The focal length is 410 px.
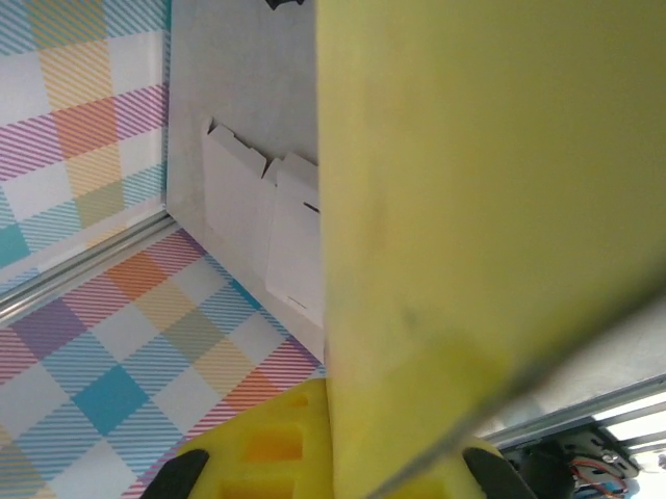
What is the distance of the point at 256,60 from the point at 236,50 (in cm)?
3.4

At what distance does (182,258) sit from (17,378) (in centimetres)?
35.1

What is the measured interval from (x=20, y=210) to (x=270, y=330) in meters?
0.476

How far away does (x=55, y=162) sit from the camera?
0.600m

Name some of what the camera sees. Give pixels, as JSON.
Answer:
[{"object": "yellow sheet", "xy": [468, 207]}]

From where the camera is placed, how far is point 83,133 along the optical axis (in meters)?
0.603

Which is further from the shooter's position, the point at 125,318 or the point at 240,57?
the point at 125,318

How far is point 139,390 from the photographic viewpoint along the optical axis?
71.0 cm

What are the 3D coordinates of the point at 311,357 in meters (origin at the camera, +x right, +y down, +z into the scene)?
(-0.034, 0.219, 0.844)

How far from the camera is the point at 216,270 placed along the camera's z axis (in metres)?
0.890

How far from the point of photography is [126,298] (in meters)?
0.794

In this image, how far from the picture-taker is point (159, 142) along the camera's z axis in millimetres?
735

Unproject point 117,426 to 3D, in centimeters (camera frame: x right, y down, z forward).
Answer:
(-34.8, 29.0, 66.8)

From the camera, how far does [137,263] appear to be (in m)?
0.842

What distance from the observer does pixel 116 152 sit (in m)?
0.676

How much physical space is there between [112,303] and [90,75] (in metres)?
0.421

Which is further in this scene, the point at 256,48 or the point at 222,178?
the point at 222,178

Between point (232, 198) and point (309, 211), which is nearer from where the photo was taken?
point (309, 211)
